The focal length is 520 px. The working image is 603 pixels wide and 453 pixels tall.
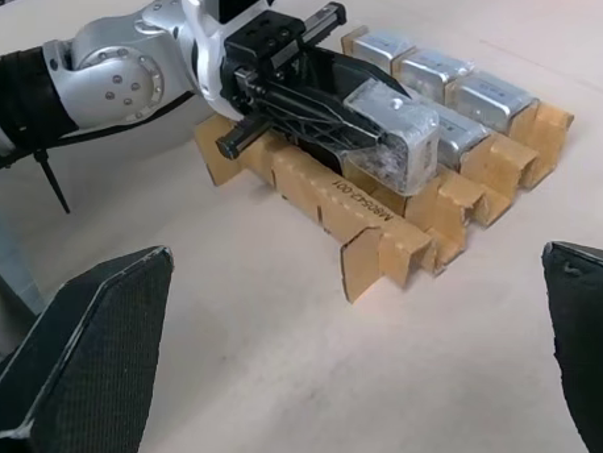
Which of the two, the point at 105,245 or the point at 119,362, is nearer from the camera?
the point at 119,362

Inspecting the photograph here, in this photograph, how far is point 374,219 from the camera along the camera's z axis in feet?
0.895

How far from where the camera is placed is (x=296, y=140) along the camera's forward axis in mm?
316

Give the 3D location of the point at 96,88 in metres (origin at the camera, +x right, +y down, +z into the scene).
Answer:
(-0.126, -0.085, 0.317)

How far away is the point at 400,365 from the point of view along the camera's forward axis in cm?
26.1

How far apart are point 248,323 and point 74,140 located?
17.9 cm

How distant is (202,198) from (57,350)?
298 mm

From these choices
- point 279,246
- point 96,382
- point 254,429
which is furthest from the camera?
point 279,246

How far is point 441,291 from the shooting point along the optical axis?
0.934 feet

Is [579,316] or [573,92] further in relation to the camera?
[573,92]

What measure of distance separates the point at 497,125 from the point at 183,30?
19.7 centimetres

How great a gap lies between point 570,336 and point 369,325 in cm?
19.2

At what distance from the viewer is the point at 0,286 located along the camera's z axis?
850mm

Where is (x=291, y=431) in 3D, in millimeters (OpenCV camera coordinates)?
(-5, 98, 249)

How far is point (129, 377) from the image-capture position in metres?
0.078

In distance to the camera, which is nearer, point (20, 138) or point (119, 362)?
point (119, 362)

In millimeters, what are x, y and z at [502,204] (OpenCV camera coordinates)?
(117, -13, 301)

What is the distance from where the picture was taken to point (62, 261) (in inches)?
13.15

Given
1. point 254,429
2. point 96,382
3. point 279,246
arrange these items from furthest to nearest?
1. point 279,246
2. point 254,429
3. point 96,382

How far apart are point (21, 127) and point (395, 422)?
276mm

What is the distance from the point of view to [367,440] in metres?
0.240

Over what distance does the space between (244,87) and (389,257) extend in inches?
4.73

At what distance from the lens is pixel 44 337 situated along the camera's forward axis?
65mm
